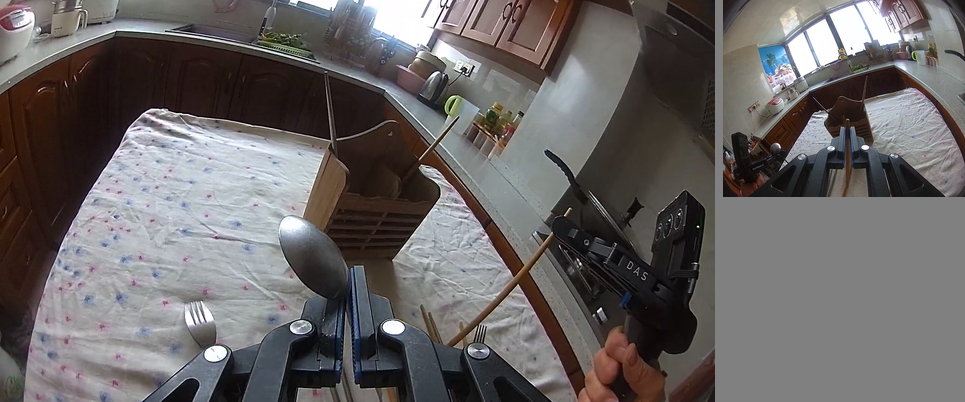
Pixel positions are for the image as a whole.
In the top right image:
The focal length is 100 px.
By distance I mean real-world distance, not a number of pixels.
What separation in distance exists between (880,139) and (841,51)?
1785mm

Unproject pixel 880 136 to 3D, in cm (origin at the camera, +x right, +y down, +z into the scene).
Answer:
(14.3, 14.5, 33.1)

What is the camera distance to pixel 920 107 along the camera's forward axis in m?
0.347

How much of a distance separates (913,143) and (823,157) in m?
0.319

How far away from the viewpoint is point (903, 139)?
26.9cm

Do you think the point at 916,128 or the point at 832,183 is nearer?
the point at 832,183

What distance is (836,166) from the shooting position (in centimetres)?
6.3

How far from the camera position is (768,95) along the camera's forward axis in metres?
1.314

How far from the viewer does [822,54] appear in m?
2.014

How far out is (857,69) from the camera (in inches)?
55.82

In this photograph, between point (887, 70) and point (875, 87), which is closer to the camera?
point (887, 70)

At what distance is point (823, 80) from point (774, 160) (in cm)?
198.5

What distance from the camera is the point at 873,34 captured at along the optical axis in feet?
5.094

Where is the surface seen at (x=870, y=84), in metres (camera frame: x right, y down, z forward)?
(0.366, -0.202, 1.301)

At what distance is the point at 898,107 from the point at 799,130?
1.275 metres

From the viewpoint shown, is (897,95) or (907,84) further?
(907,84)

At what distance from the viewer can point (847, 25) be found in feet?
5.193

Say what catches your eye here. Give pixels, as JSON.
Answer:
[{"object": "sink", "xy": [837, 77]}, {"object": "wooden chopstick", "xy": [847, 153]}]
